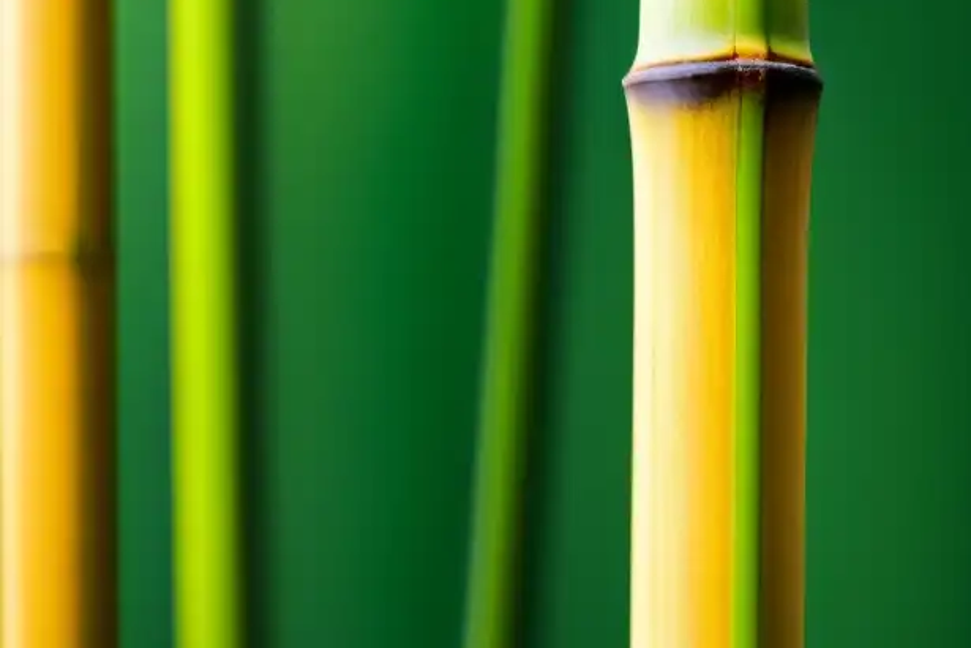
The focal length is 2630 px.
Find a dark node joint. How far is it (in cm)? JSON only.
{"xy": [722, 79], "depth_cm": 34.7}
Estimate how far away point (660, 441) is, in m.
0.353
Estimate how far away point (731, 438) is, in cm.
35.0
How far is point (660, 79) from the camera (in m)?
0.351
